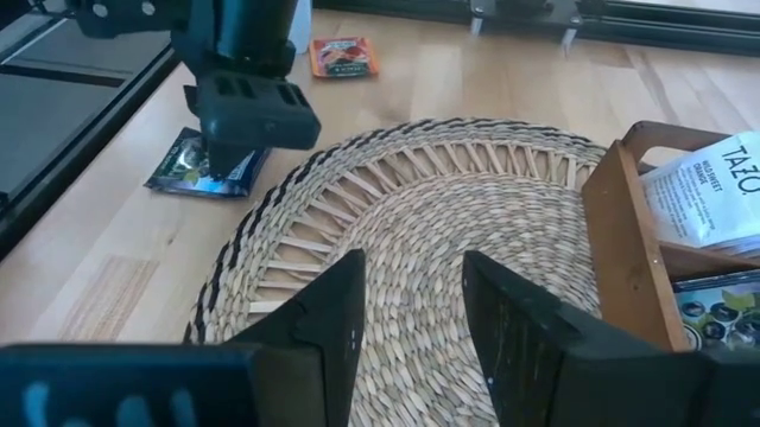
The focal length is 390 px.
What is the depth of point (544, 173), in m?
0.293
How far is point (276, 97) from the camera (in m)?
0.197
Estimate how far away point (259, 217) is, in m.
0.248
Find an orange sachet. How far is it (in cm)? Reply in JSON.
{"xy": [344, 58], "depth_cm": 38.4}
